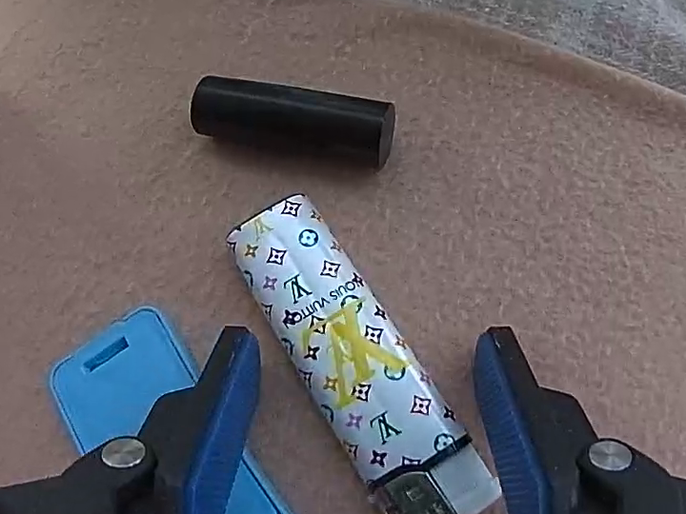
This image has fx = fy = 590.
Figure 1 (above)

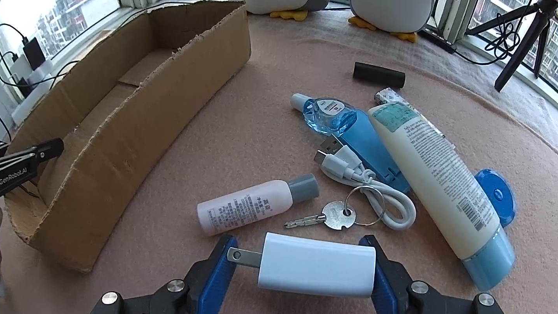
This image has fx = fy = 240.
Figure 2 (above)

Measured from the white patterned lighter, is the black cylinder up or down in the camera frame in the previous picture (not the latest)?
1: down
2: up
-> 2
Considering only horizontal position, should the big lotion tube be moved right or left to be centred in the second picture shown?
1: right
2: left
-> 2
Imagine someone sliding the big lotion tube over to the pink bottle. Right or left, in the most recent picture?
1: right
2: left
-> 2
